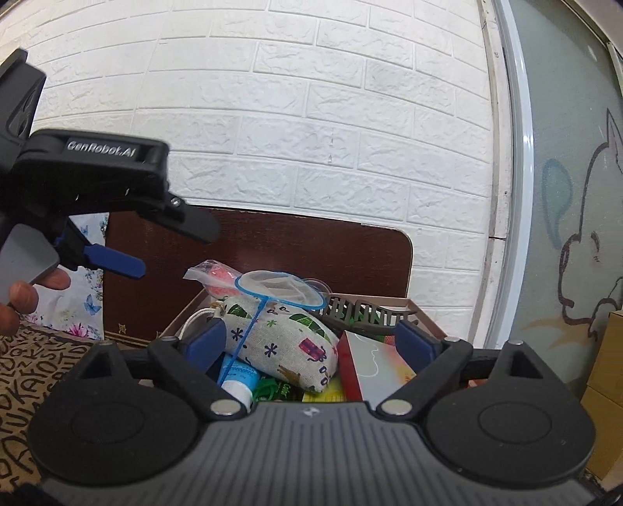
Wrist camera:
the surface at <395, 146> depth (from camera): 46.5 centimetres
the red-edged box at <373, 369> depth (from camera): 20.4 centimetres
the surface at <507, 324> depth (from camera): 50.1 centimetres
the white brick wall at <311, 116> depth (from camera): 43.9 centimetres
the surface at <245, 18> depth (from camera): 39.3 centimetres
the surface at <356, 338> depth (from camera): 24.3 centimetres
